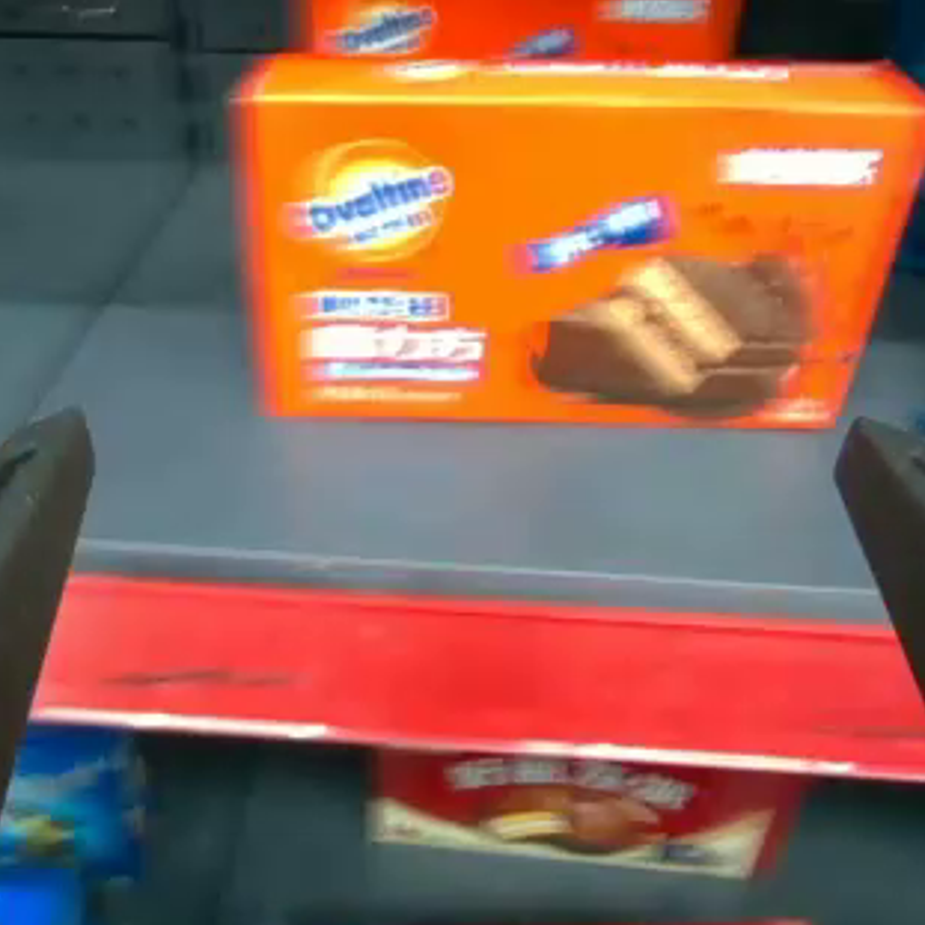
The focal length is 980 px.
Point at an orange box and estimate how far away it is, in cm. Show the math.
Location: (575, 242)
Edge pixels: (246, 237), (894, 248)
Size in the image = sqrt((894 - 246)**2 + (248 - 237)**2) = 648 px
True size ~ 18.4 cm
Depth = focal length * true size / size in the image = 980 * 18.4 / 648 = 27.8 cm
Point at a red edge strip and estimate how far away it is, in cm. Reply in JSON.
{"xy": [284, 664], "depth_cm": 26.1}
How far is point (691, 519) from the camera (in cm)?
27.6
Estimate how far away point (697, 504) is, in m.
0.281
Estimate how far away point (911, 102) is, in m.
0.250
